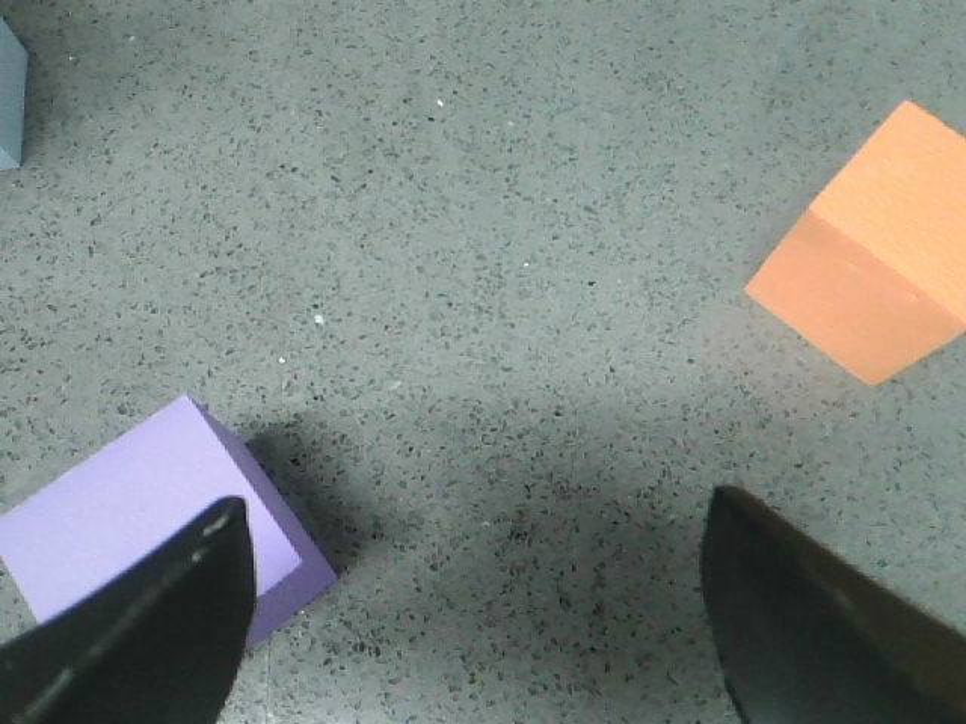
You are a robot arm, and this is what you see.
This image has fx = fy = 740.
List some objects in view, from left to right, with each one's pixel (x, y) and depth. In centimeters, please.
1. purple box: [88, 527], 19.8 cm
2. orange box: [873, 273], 23.8 cm

